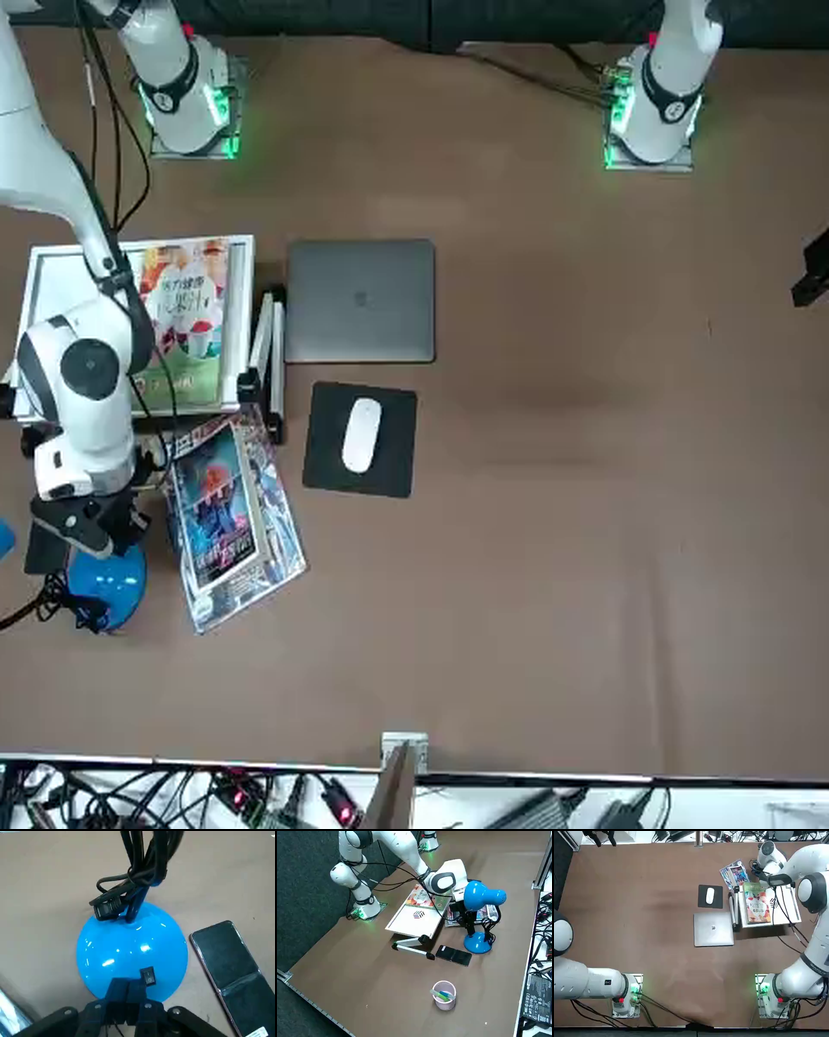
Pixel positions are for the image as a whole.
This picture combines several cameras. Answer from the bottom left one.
Give your best guess for how wide the small black rocker switch seen at (149, 975) is.
Answer: Roughly 1.4 cm
Which of the small black rocker switch seen at (149, 975) and the black phone seen at (234, 976) is the camera farther from?
Answer: The black phone
What distance is there between the black phone seen at (234, 976) and the small black rocker switch seen at (149, 975)?
Answer: Roughly 12.5 cm
